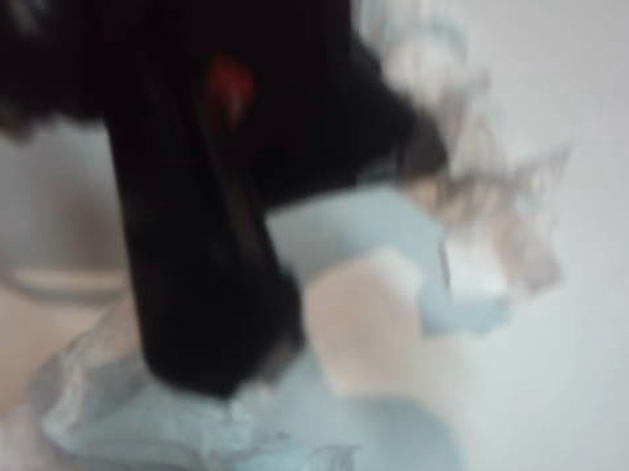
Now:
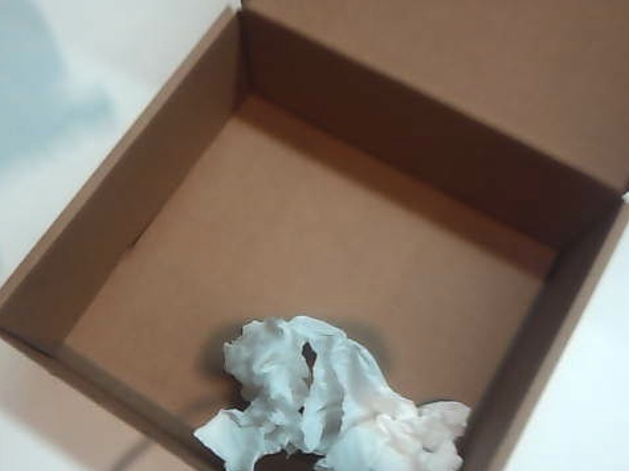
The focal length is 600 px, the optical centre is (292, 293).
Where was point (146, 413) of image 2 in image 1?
out of view
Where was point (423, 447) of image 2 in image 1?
out of view
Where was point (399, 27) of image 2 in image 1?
out of view
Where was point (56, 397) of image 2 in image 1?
out of view
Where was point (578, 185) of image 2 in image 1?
out of view
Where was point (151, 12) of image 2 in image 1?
out of view
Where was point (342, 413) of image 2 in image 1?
out of view
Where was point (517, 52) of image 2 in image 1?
out of view
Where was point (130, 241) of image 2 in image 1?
out of view
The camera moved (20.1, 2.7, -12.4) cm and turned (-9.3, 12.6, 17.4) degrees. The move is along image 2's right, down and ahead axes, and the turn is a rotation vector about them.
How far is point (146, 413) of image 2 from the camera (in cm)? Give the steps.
In image 1: out of view, so can't triangulate
Depth ≈ 28.2 cm
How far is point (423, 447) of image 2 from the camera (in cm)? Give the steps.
In image 1: out of view, so can't triangulate
Depth ≈ 25.4 cm
